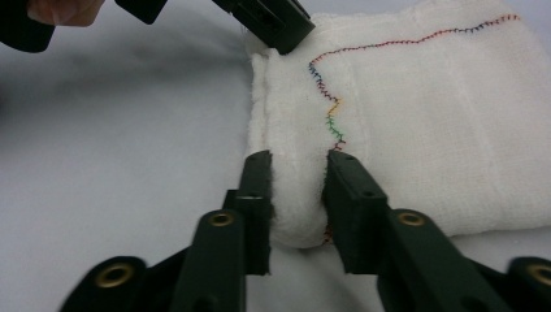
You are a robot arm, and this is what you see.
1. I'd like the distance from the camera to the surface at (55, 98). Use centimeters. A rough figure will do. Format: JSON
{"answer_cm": 16}
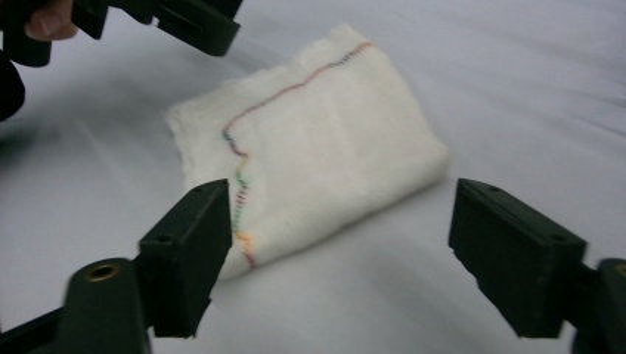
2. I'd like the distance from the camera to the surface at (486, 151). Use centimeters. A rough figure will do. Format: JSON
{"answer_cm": 18}
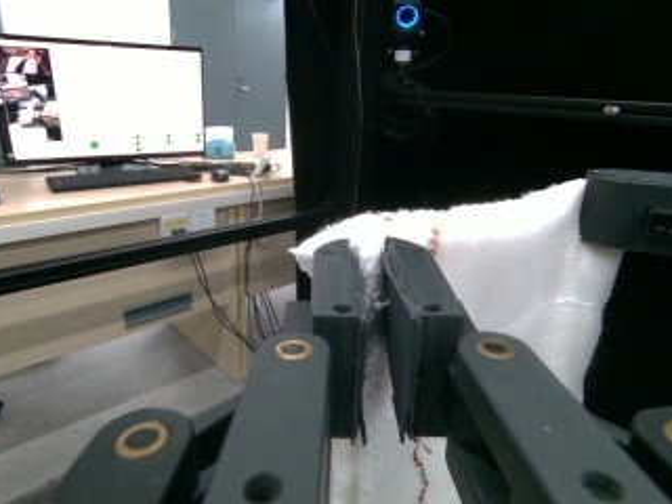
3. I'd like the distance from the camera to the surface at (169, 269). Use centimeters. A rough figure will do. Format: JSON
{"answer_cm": 135}
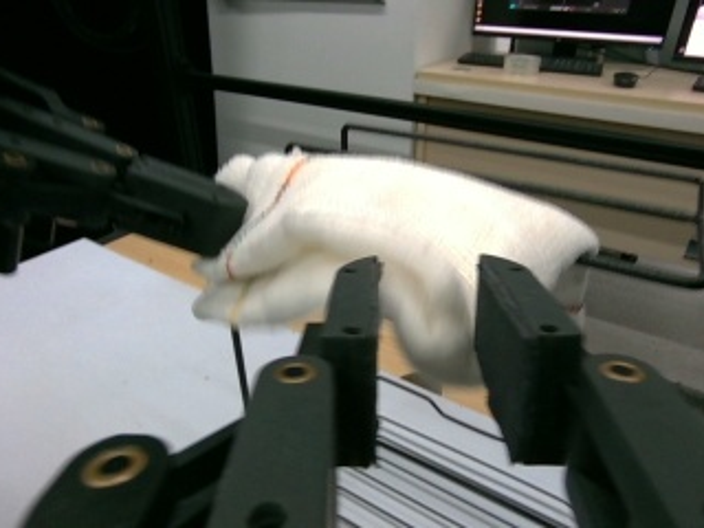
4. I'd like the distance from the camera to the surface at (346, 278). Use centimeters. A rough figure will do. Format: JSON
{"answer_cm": 10}
